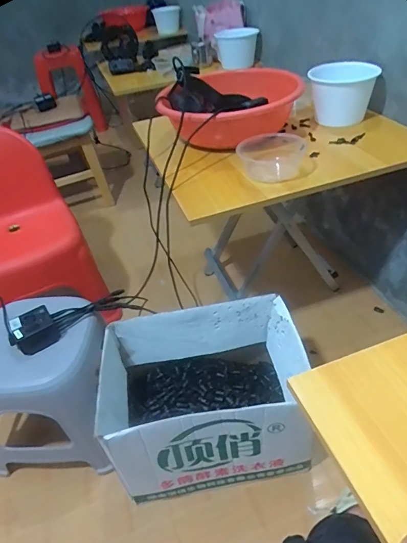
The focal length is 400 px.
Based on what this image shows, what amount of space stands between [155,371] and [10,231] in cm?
69.2

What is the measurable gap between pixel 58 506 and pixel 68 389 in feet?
0.969

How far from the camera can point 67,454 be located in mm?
865

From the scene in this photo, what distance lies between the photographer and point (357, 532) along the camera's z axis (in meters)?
0.464

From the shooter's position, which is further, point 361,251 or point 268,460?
point 361,251

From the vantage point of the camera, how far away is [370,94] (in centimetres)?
97.1

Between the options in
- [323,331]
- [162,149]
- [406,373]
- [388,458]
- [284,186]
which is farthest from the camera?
[323,331]

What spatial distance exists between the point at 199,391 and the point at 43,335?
1.188 ft

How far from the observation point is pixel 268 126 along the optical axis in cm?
95.0

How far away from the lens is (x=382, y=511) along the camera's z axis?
0.338 metres

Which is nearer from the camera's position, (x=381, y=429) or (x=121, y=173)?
(x=381, y=429)

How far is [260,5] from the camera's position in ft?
4.705

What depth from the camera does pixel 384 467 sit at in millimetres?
372

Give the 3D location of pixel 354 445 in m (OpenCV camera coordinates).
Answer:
(0.149, 0.171, 0.391)

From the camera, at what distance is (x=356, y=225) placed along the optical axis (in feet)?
4.066

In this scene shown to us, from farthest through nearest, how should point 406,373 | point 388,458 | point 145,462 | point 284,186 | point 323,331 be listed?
point 323,331, point 284,186, point 145,462, point 406,373, point 388,458

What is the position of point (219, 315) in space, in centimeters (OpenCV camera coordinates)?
(3.6, 9.9, 89.4)

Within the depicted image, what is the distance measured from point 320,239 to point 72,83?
191.6 centimetres

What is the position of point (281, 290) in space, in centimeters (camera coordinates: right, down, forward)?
(23.5, 5.6, 119.5)

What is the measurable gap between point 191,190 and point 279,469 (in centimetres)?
62.7

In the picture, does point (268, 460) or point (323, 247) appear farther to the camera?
point (323, 247)

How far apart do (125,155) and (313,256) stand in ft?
4.704

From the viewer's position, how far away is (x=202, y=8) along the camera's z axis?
1567 mm
